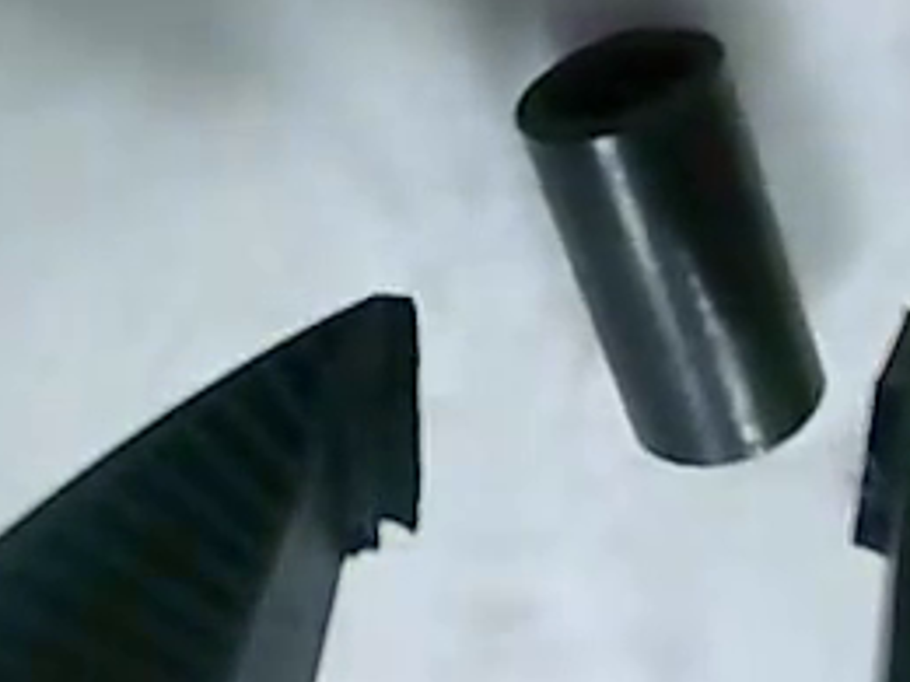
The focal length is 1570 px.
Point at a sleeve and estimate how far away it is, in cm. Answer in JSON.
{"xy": [670, 246], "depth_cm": 12.6}
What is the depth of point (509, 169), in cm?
13.9
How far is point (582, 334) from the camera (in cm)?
14.6
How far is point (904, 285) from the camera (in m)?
0.143
